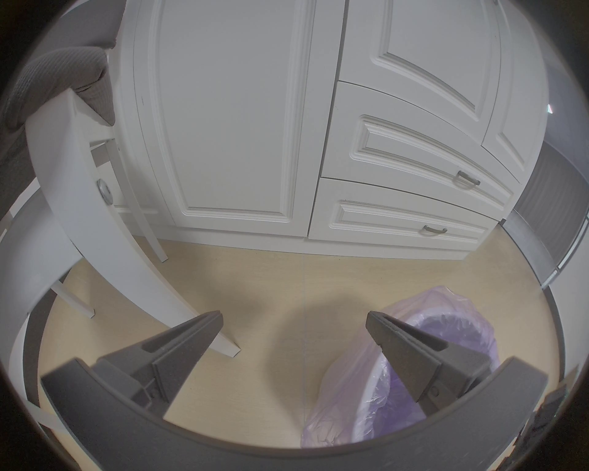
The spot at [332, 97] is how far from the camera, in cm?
Roughly 20.8 centimetres from the viewpoint.
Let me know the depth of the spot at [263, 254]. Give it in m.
Close to 0.486 metres.
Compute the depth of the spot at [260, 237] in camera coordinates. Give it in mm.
It's 452 millimetres away.
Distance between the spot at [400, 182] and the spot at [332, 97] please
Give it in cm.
22.8 centimetres or so.
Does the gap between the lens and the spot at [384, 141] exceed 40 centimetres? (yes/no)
No.
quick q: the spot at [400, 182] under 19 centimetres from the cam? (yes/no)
No.
